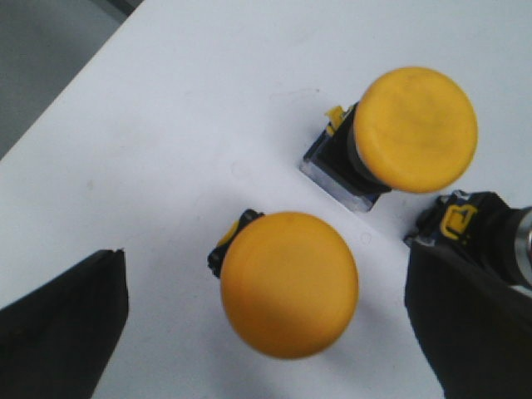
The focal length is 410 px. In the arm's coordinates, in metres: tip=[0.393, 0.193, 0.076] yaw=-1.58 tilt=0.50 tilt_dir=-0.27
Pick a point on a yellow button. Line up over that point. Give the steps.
Yellow button: at (288, 278)
Spot straight below the gripper: (265, 299)
Offset right in the image ≈ 0.005 m
Offset up in the image ≈ 0.007 m
Image right, in the arm's axes = (cos(yaw), sin(yaw)) = (cos(-1.58), sin(-1.58)) = (-0.009, -1.000)
Image up, in the arm's axes = (-sin(yaw), cos(yaw)) = (1.000, -0.009)
Move = offset right · image right + offset up · image up = 0.005 · (-0.009, -1.000) + 0.007 · (1.000, -0.009) = (0.007, -0.005) m
New position = tip + move = (0.393, 0.193) + (0.007, -0.005) = (0.400, 0.188) m
Length of the move = √(0.007² + (-0.005)²) = 0.009 m
Lined up to begin with (within 0.02 m)? 0.009 < 0.02, so yes
